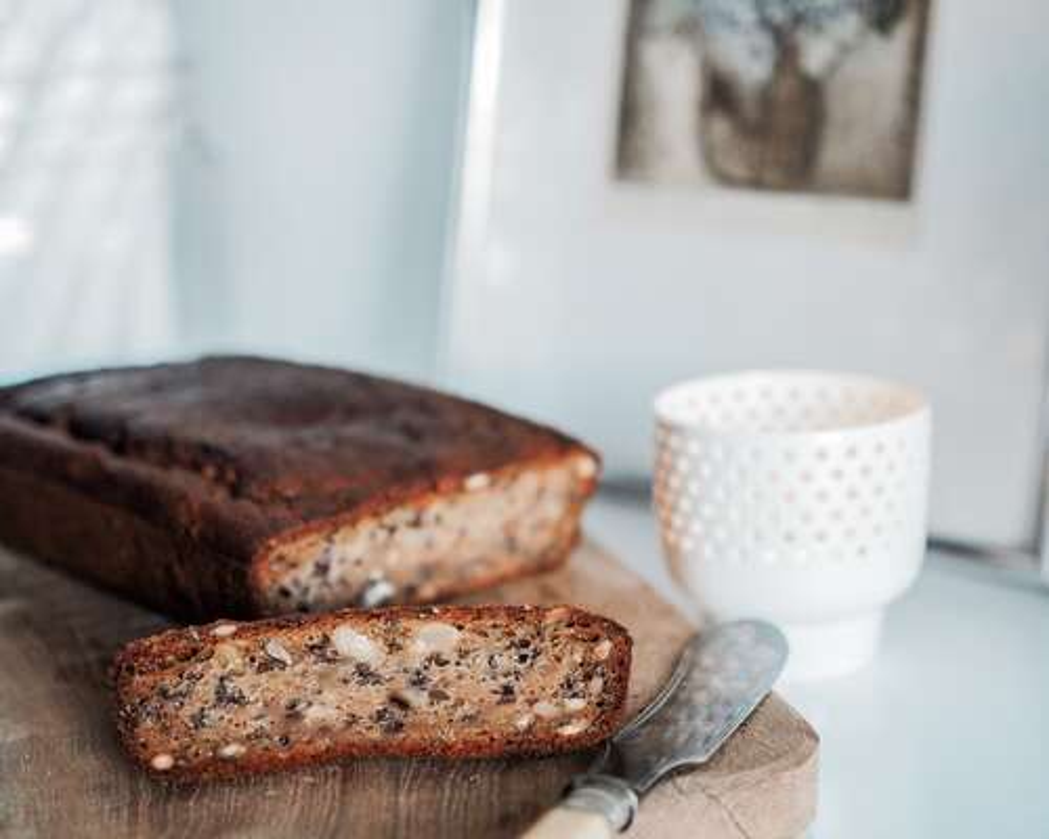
Let me know the depth of the white ceramic cup. Give it in inches. Answer in JSON.
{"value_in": 22.3}
The slice of bread near x=370, y=686 — depth? Give it in inches. Answer in JSON.
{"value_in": 20.0}
How far away from the viewer does the point at x=408, y=489 sit? Give it in inches. Answer in JSON.
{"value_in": 23.1}
I'd like the distance from the camera to the point at x=1012, y=697. Give it in inches. Answer in JSON.
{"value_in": 22.8}
Please report the distance between the lens and the point at x=527, y=531. Give it in inches. Answer in JSON.
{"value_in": 24.4}
Give me the depth of the point at x=760, y=552. Give it in inches. Answer in JSON.
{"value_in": 22.5}
Any idea how far the white ceramic cup near x=796, y=504 is from the slice of bread near x=370, y=686? Give it in inches. Answer in JSON.
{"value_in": 5.0}
